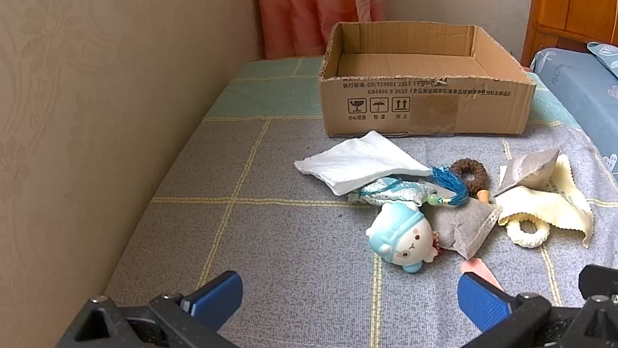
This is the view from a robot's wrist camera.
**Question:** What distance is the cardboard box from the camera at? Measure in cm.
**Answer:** roughly 33.0 cm

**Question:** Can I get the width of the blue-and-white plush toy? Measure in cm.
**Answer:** roughly 4.4 cm

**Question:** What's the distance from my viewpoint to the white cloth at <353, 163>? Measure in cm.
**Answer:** roughly 31.2 cm

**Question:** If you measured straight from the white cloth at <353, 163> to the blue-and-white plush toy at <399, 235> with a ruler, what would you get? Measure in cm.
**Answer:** roughly 10.2 cm

